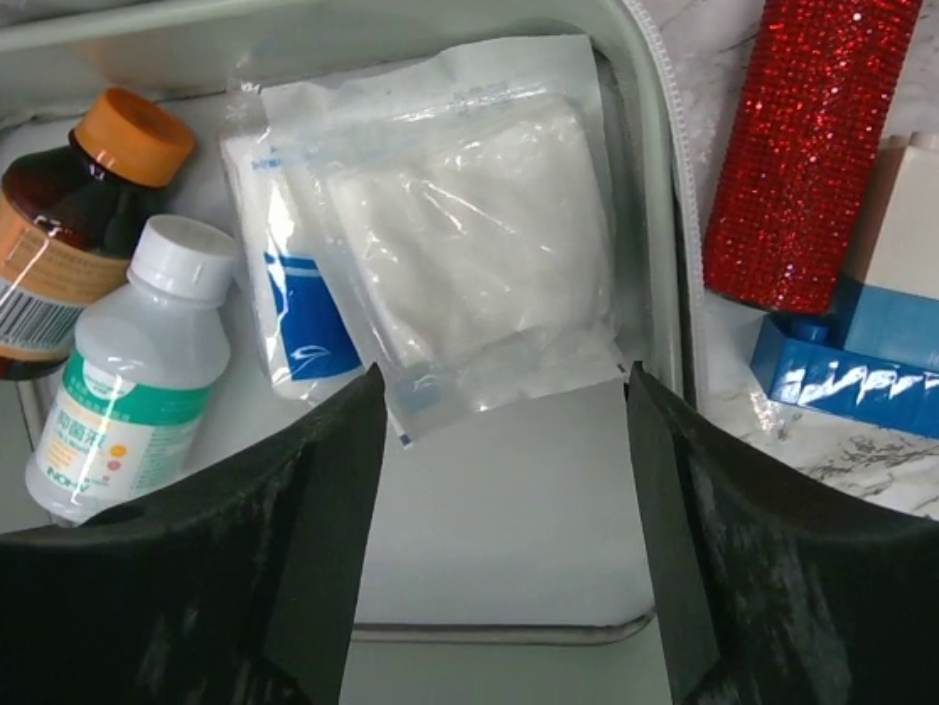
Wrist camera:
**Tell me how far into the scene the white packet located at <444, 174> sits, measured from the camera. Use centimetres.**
19.5 cm

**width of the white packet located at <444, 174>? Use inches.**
3.5 in

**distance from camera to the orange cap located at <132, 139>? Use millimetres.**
198 mm

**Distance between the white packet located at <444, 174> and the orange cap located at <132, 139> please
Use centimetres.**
9.6 cm

